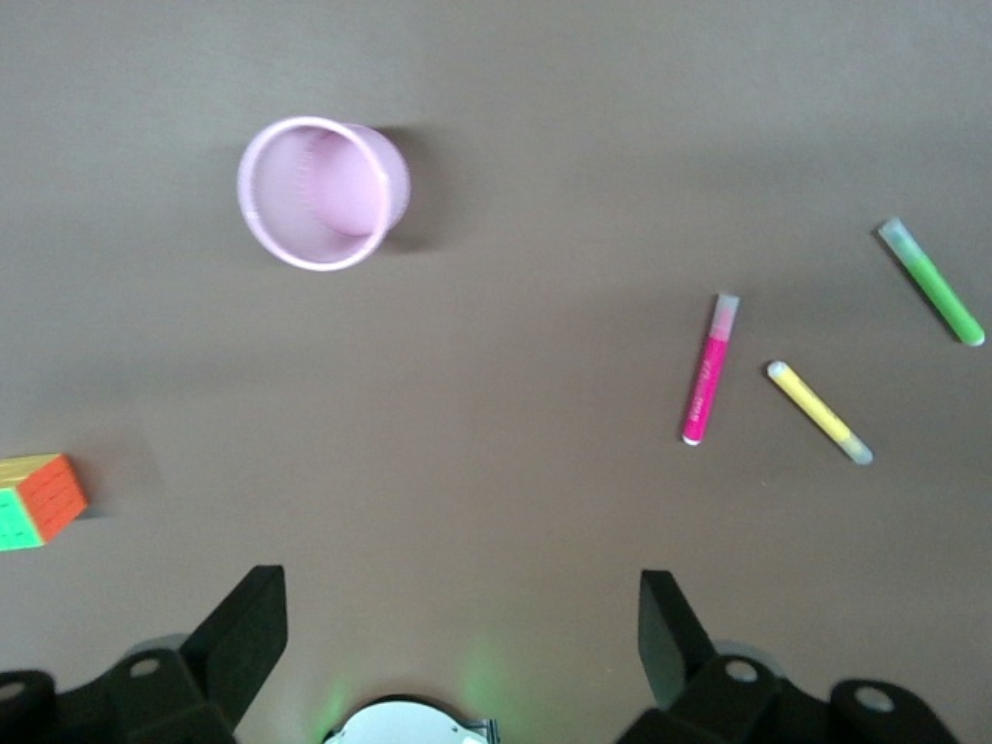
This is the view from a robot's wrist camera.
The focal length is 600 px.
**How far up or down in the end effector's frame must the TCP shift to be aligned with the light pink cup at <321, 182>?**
183 mm up

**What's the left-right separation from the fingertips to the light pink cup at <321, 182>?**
123 mm to the left

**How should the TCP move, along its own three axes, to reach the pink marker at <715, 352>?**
184 mm to the right, then 55 mm up, then 330 mm forward

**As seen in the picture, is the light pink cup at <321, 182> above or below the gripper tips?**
Above

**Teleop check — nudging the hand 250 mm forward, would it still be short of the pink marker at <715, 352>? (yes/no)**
Yes

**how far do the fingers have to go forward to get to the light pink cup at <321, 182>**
298 mm

